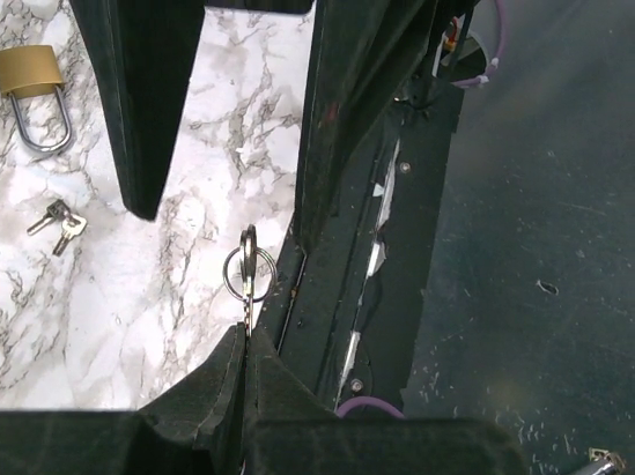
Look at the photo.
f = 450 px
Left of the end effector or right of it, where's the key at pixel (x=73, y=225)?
left
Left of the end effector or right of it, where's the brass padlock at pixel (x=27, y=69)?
left
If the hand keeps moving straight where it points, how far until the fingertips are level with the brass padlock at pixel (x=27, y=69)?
34.6 cm
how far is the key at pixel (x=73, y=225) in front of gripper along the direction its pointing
21.9 cm
